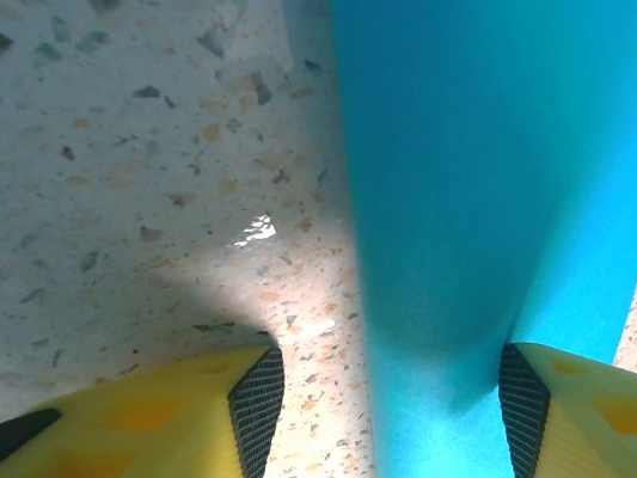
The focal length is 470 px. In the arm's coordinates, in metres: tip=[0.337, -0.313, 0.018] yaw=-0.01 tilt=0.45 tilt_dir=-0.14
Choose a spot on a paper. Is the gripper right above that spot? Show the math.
Paper: pixel (514, 120)
Going straight down, the gripper lands at: (379, 345)
Offset right in the image ≈ 0.026 m
Offset up in the image ≈ 0.047 m
Image right, in the arm's axes = (cos(yaw), sin(yaw)) = (cos(-0.01), sin(-0.01)) = (1.000, -0.010)
Image up, in the arm's axes = (-sin(yaw), cos(yaw)) = (0.010, 1.000)
Move = offset right × image right + offset up × image up = 0.026 × (1.000, -0.010) + 0.047 × (0.010, 1.000) = (0.026, 0.047) m
Target = tip + move = (0.337, -0.313) + (0.026, 0.047) = (0.363, -0.266) m
Distance to move = √(0.026² + 0.047²) = 0.054 m
Lined up (within 0.02 m)? 0.054 ≥ 0.02, so no
